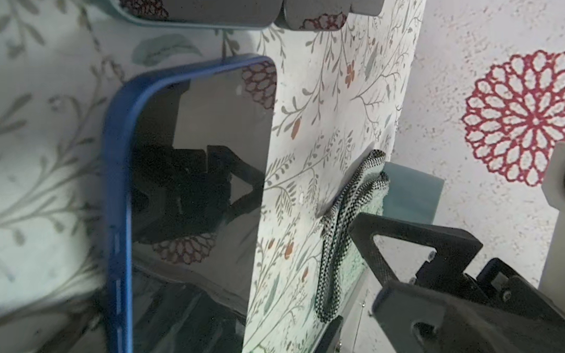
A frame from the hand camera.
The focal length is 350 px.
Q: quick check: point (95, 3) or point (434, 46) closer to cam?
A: Point (95, 3) is nearer the lens.
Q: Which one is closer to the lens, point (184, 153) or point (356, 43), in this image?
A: Point (184, 153) is closer.
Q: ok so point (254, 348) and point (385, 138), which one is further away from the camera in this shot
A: The more distant is point (385, 138).
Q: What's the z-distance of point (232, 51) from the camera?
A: That's 116 mm.
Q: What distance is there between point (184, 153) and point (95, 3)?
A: Best guess: 41 mm.
